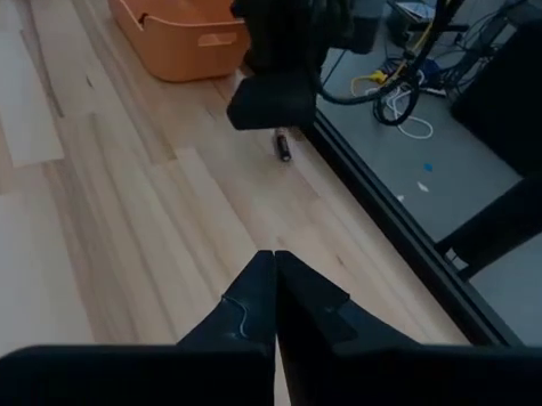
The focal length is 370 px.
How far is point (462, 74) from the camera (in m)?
2.23
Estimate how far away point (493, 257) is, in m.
1.15
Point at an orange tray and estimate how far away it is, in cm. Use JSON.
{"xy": [180, 37], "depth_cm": 36.3}
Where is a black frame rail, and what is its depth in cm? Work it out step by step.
Position in the image: (381, 212)
Edges: (396, 248), (420, 227)
Apparent span = sqrt((420 - 396)^2 + (248 - 227)^2) = 32 px
True span ≈ 3.1 cm
Depth = focal length * true span / apparent span = 370 * 3.1 / 32 = 35.8 cm
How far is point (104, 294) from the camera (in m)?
0.27
